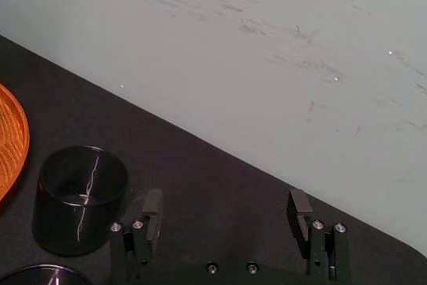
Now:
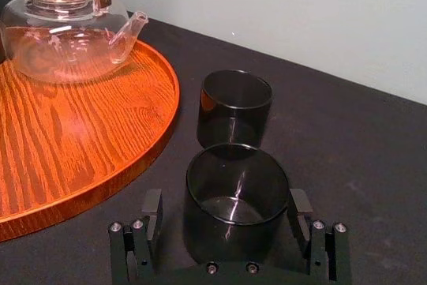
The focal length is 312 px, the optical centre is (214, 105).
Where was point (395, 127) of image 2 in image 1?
[262, 214]
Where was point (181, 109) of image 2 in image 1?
[24, 181]
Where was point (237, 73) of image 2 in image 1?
[95, 150]
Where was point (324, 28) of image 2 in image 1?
[212, 99]
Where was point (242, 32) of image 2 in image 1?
[131, 87]
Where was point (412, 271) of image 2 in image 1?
out of view
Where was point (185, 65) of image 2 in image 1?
[52, 120]
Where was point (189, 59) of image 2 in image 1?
[59, 112]
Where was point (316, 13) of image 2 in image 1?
[205, 83]
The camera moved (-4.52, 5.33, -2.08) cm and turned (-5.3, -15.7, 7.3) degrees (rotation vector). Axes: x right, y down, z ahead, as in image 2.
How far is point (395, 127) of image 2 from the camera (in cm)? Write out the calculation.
Match in image 1: (262, 214)
Lens distortion: small
With the camera's turn undone = (262, 214) rotated by (5.3, 15.7, -7.3) degrees = (366, 178)
Parallax in y = 178 - 127 = 51 px
Pixels from centre = 178 - 105 = 73 px
Depth = (focal length * move down - pixels from centre * move ahead) / parallax = (312 * 5.33 - 73 * (-2.08)) / 51 = (1662.96 - (-151.84)) / 51 = 1814.8 / 51 = 35.6 cm
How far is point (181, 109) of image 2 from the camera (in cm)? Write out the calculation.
Match in image 1: (24, 181)
Lens distortion: small
With the camera's turn undone = (24, 181) rotated by (5.3, 15.7, -7.3) degrees = (137, 160)
Parallax in y = 160 - 109 = 51 px
Pixels from centre = 160 - 105 = 55 px
Depth = (focal length * move down - pixels from centre * move ahead) / parallax = (312 * 5.33 - 55 * (-2.08)) / 51 = (1662.96 - (-114.4)) / 51 = 1777.36 / 51 = 34.9 cm
